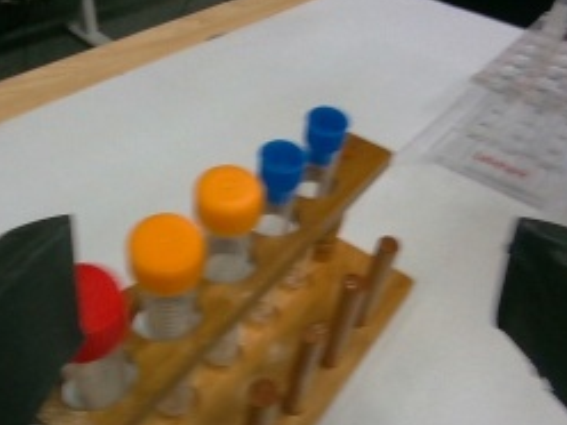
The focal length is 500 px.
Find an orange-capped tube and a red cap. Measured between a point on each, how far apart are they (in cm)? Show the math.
Orange-capped tube: at (229, 195), depth ≈ 14.6 cm
Red cap: at (101, 309), depth ≈ 12.5 cm
Gap across the image ≈ 4.4 cm
Depth gap = 14.6 - 12.5 = 2.1 cm
Total distance = √(gap across the image² + depth gap²) = √(4.4² + 2.1²) = 4.9 cm
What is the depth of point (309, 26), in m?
0.541
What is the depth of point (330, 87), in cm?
44.7
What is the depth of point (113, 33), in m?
1.888
